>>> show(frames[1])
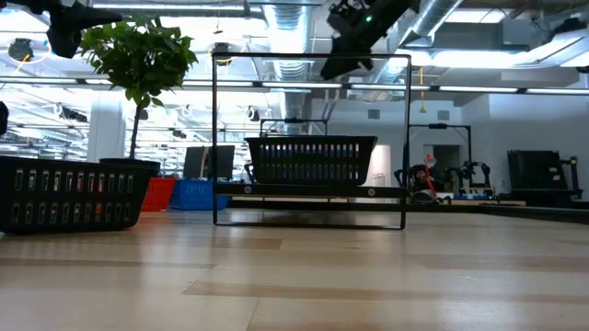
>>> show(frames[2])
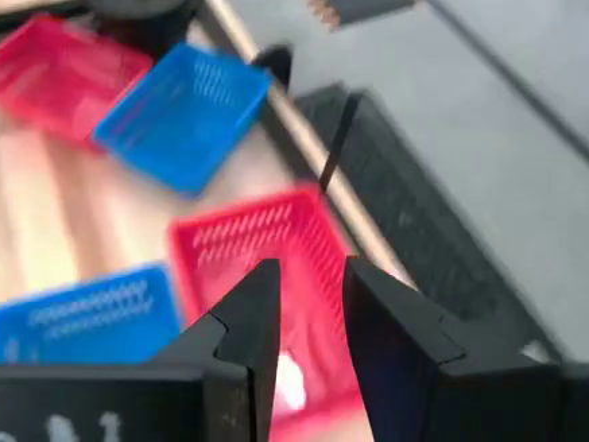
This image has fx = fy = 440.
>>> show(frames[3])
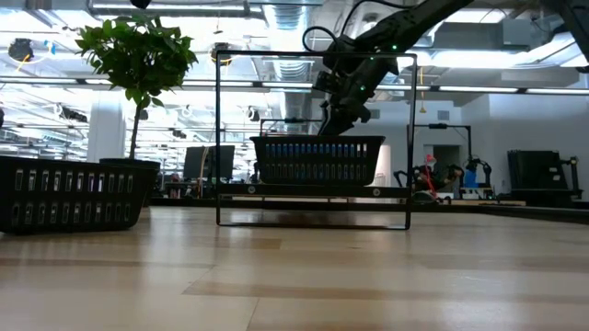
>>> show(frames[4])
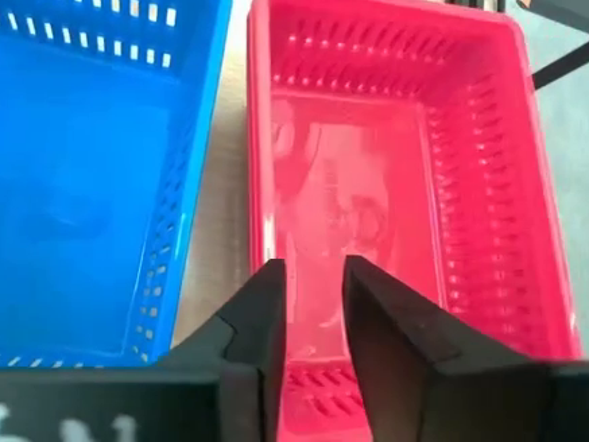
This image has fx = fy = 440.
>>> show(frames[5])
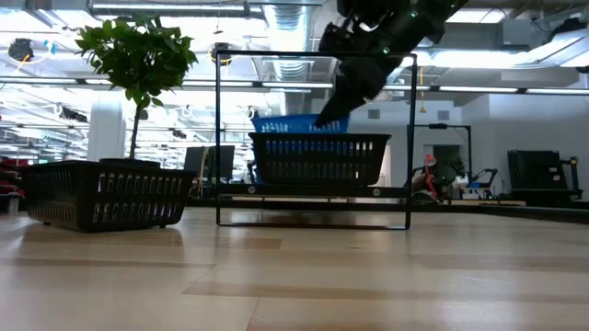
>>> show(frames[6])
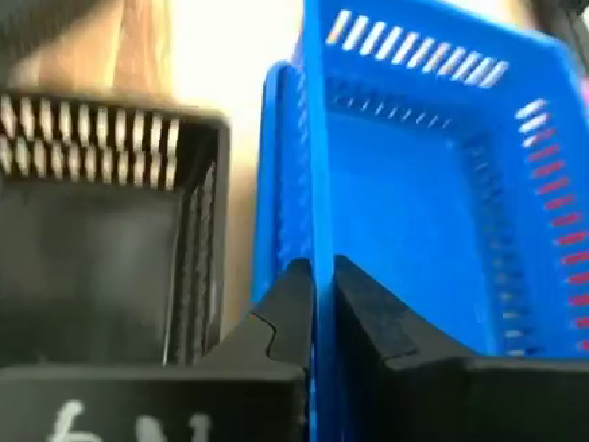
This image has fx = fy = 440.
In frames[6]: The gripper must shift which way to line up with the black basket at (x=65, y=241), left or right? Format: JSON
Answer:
{"estimate": "left"}
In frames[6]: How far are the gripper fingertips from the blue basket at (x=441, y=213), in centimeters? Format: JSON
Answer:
{"estimate_cm": 12}
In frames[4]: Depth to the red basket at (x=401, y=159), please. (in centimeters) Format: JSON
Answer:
{"estimate_cm": 23}
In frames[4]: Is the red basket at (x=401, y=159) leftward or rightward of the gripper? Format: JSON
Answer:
{"estimate": "right"}
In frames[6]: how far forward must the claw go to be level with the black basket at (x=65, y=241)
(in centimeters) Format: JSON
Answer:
{"estimate_cm": 9}
